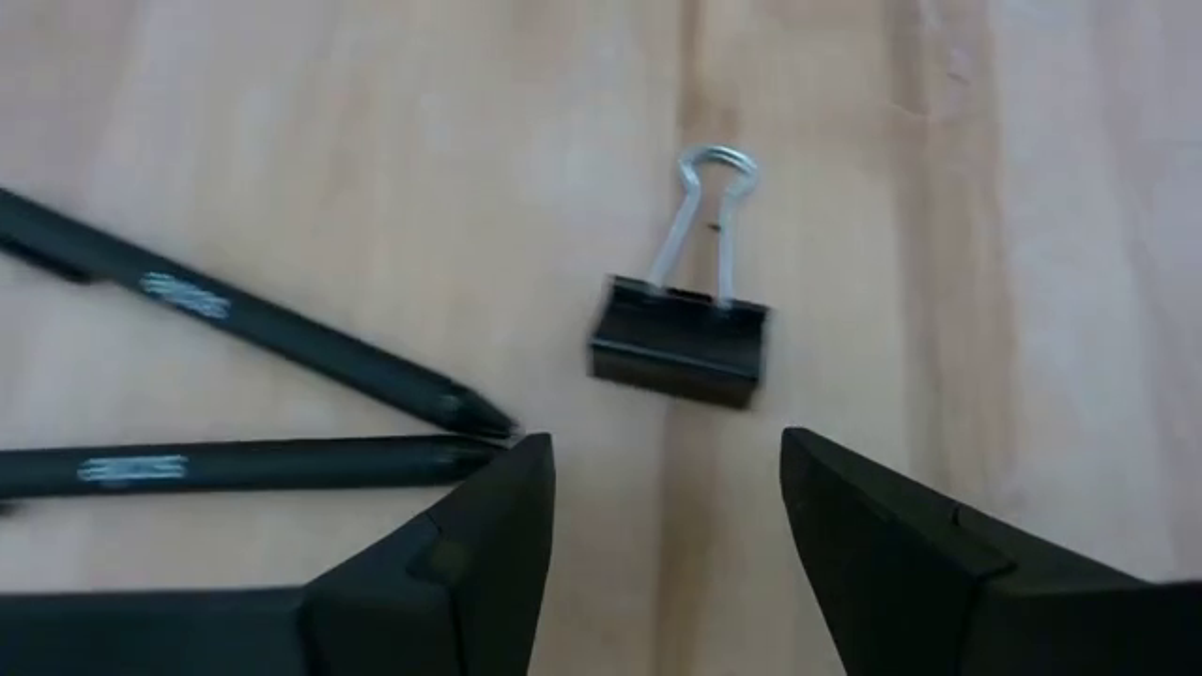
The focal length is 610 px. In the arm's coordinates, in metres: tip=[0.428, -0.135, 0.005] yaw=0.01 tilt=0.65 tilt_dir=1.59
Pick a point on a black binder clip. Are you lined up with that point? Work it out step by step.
Black binder clip: pixel (680, 348)
Going straight down, the gripper lands at: (659, 455)
Error right in the image ≈ 0.004 m
Error up in the image ≈ 0.019 m
Image right, in the arm's axes = (cos(yaw), sin(yaw)) = (cos(0.01), sin(0.01)) = (1.000, 0.010)
Image up, in the arm's axes = (-sin(yaw), cos(yaw)) = (-0.010, 1.000)
Move = error right * image right + error up * image up = 0.004 * (1.000, 0.010) + 0.019 * (-0.010, 1.000) = (0.004, 0.019) m
Goal = tip + move = (0.428, -0.135) + (0.004, 0.019) = (0.432, -0.116) m
Length of the move = sqrt(0.004^2 + 0.019^2) = 0.019 m
Lined up (within 0.02 m)? 0.019 < 0.02, so yes
